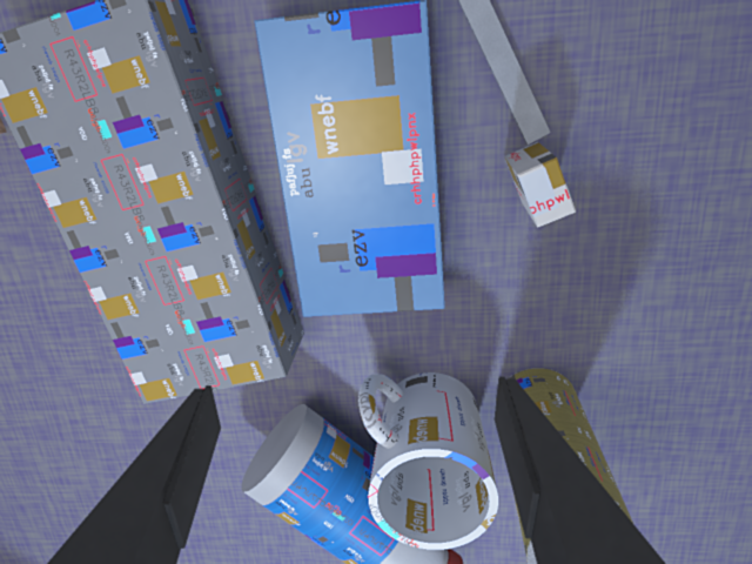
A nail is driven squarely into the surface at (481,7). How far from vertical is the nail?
0 deg.
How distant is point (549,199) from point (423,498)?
0.204 metres.
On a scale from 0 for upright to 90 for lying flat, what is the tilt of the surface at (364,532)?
68 deg.
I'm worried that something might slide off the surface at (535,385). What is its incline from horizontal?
90 deg.
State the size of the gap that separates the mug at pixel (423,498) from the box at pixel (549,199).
0.123 metres.
